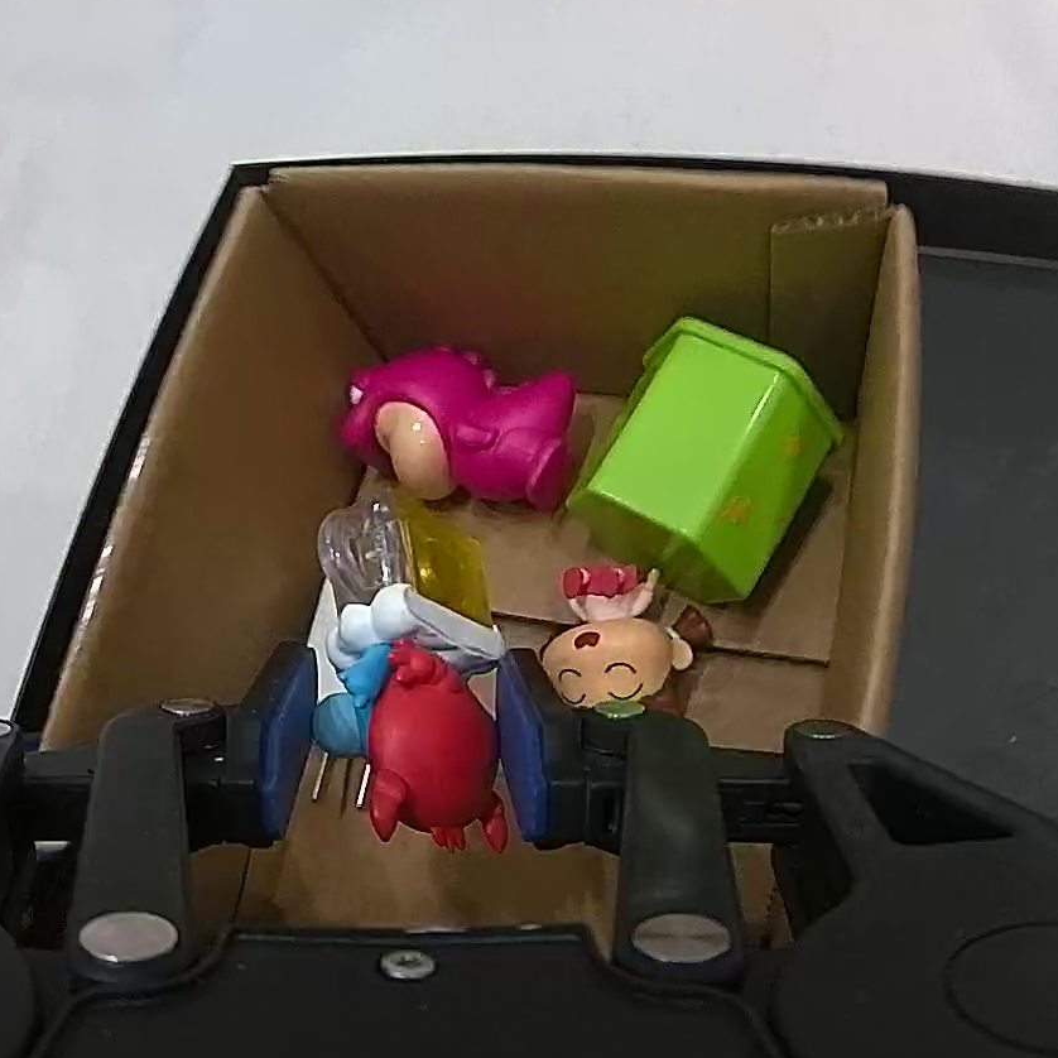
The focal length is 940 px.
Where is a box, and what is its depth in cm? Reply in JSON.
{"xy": [333, 270], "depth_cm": 25.1}
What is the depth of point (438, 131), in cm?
36.2
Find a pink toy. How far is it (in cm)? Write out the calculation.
Location: (432, 419)
Edges: (346, 416), (566, 434)
Span in pixels = sqrt((566 - 346)**2 + (434 - 416)**2) = 221 px
Actual span ~ 6.1 cm
Depth = focal length * actual span / span in pixels = 940 * 6.1 / 221 = 25.9 cm
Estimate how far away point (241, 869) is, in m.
0.242
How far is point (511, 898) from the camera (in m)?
0.222
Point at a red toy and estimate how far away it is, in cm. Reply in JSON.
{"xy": [432, 744], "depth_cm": 12.1}
